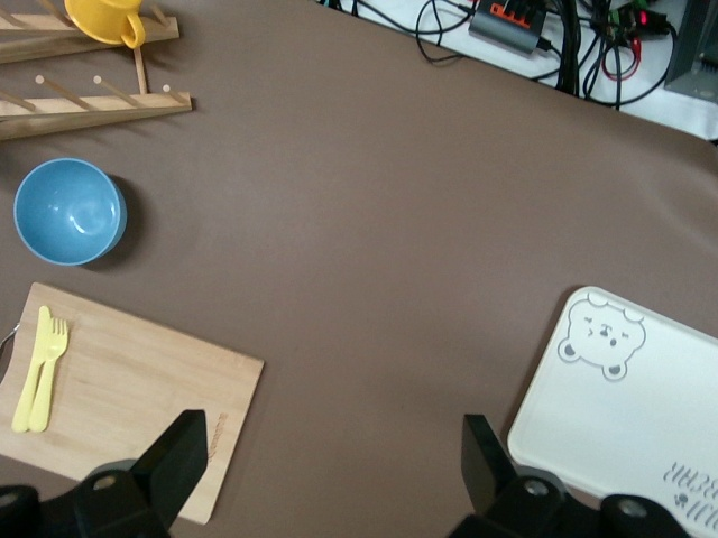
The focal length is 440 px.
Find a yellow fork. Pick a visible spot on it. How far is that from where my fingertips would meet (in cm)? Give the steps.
Where the fingertips would meet: pixel (335, 438), depth ≈ 16.4 cm
Yellow fork: pixel (46, 388), depth ≈ 58.2 cm
Ahead = object depth − fingertip depth = 58.2 − 16.4 = 41.8 cm
Right of the fingertips ≈ -41.7 cm
Down from the fingertips ≈ 9.2 cm
Distance = √(ahead² + right² + down²) = √(41.8² + (-41.7)² + 9.2²) = 59.8 cm
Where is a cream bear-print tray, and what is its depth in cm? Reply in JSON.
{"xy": [640, 415], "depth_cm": 60.5}
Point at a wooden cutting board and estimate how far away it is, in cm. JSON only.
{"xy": [125, 387], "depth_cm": 58.8}
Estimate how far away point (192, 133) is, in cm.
59.6
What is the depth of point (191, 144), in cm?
59.6
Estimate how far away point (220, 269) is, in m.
0.599
